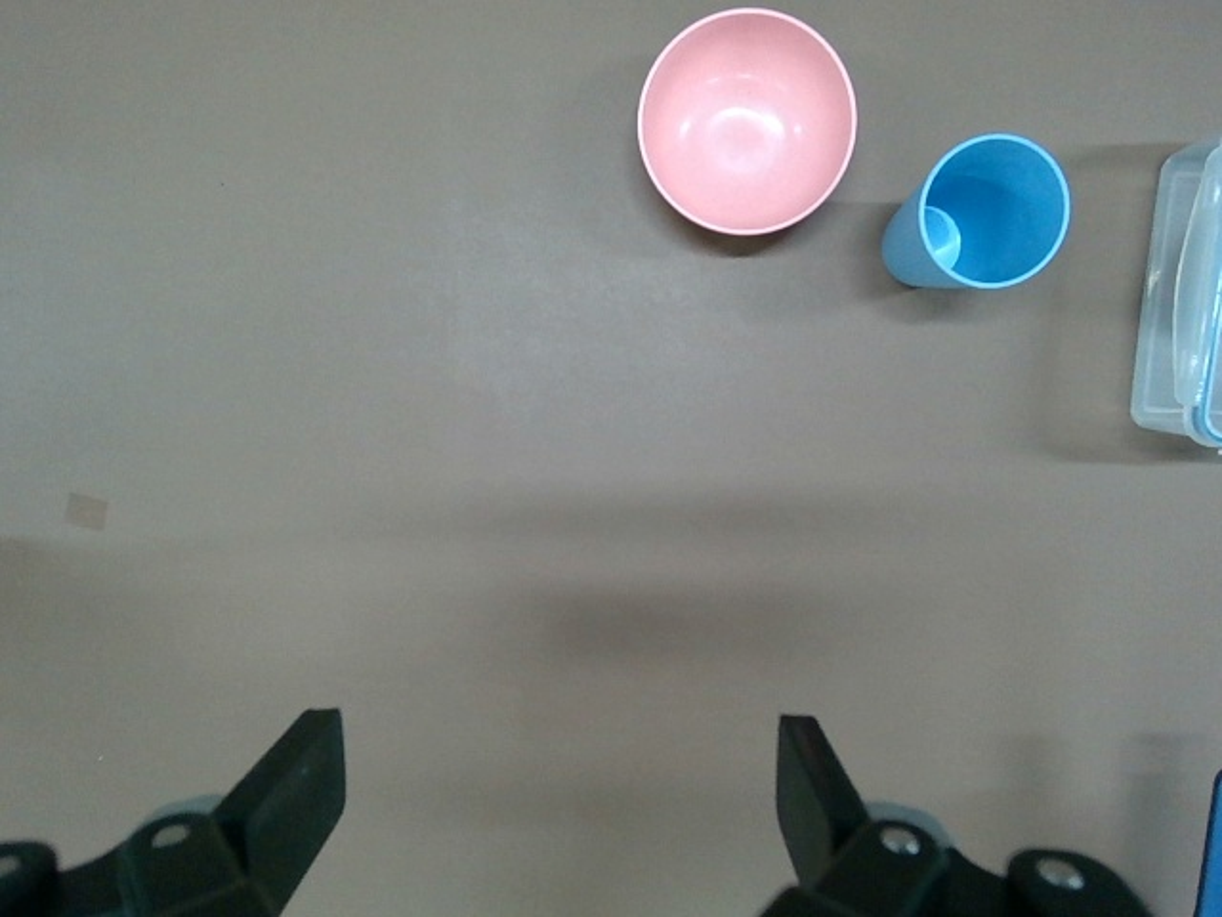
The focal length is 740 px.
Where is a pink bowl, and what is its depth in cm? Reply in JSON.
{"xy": [749, 106], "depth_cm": 48.8}
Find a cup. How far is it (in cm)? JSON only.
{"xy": [982, 224], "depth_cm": 47.7}
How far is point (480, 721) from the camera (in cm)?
55.8
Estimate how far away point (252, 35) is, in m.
0.506
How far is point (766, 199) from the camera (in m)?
0.491
